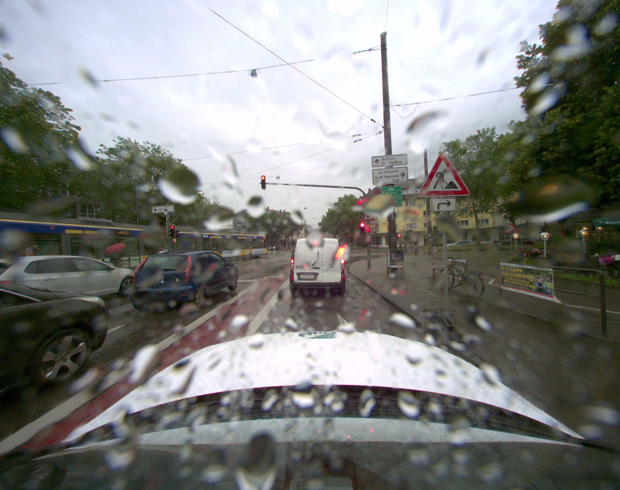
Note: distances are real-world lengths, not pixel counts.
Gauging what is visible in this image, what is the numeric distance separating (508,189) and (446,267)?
19.9 metres

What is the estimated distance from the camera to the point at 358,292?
22.4 ft

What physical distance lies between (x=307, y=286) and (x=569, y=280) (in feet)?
40.9

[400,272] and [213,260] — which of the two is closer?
[213,260]

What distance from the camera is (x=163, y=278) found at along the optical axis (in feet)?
18.1

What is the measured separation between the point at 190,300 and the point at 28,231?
33.3ft

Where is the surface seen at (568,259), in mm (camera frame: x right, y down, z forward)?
(12125, 753, 11081)

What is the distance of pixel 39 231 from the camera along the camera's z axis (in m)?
10.1

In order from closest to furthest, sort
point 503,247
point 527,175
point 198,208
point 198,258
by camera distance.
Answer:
point 198,258 → point 527,175 → point 503,247 → point 198,208

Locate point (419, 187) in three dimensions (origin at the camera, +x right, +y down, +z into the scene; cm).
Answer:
(175, -91, 384)

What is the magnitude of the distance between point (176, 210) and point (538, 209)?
24.5m

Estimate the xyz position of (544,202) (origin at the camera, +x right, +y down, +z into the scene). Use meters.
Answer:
(15.30, -2.72, 15.41)

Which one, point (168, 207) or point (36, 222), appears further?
point (168, 207)

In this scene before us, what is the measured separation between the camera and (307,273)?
6.97 meters

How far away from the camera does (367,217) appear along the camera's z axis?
14.8 m

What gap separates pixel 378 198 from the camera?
11.7 metres

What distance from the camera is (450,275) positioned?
7.59 meters

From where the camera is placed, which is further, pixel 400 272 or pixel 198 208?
pixel 198 208

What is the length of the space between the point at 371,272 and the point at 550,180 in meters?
13.6

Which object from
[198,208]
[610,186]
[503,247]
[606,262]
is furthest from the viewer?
[198,208]

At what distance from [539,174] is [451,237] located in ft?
136

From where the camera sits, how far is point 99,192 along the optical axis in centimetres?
3746

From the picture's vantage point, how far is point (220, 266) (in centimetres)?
711
